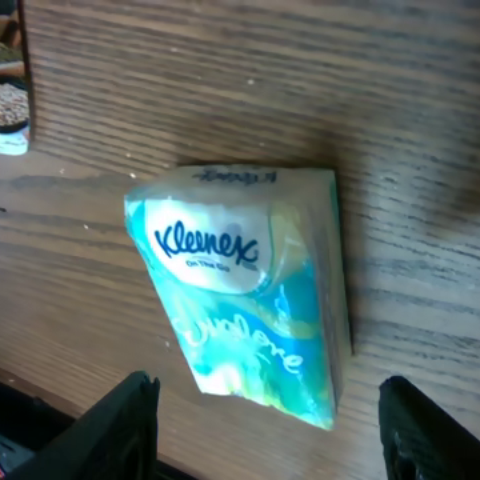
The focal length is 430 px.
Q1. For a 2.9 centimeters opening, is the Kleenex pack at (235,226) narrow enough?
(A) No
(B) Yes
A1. A

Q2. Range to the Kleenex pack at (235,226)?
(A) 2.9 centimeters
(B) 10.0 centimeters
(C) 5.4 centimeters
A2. B

